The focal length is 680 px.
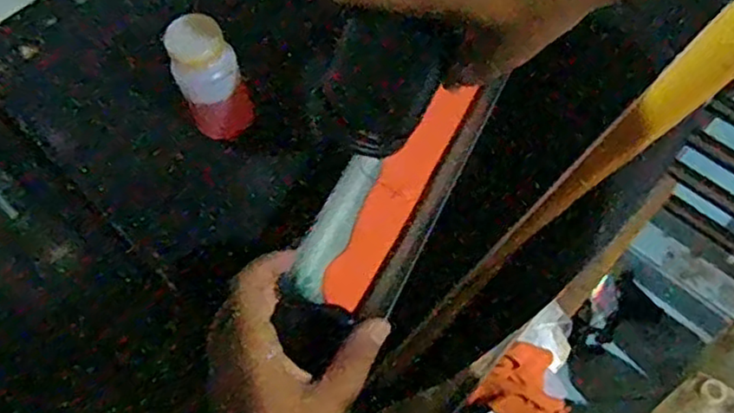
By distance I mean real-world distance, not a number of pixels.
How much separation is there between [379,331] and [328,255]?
3.11 inches

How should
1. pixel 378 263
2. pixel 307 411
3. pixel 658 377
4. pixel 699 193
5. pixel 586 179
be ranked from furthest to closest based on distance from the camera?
pixel 658 377 → pixel 699 193 → pixel 586 179 → pixel 378 263 → pixel 307 411

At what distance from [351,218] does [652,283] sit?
48.74 inches

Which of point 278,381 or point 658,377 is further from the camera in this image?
point 658,377

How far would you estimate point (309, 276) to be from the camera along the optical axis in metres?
0.44

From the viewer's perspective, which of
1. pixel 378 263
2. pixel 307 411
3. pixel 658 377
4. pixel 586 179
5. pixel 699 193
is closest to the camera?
pixel 307 411

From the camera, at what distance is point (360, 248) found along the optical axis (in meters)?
0.45

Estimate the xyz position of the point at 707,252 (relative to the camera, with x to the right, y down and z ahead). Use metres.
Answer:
(0.698, 0.095, 1.351)

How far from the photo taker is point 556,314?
1.04m

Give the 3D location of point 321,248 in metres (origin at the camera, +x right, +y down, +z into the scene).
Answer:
(-0.029, 0.028, 0.445)

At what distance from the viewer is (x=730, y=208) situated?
1.27 m

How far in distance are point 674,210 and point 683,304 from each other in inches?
9.93

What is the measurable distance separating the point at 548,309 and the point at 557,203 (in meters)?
0.50

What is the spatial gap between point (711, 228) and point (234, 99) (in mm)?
1160

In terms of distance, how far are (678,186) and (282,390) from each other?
1.18 meters

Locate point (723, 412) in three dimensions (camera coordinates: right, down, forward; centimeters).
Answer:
(58.2, 33.8, 108.4)

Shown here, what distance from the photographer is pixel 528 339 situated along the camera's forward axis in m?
1.01

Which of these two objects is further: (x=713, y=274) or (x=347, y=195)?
(x=713, y=274)

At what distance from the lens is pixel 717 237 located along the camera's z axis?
1320 mm

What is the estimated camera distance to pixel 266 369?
0.37 m

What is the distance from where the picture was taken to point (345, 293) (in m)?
0.43

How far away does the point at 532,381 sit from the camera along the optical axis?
948 millimetres
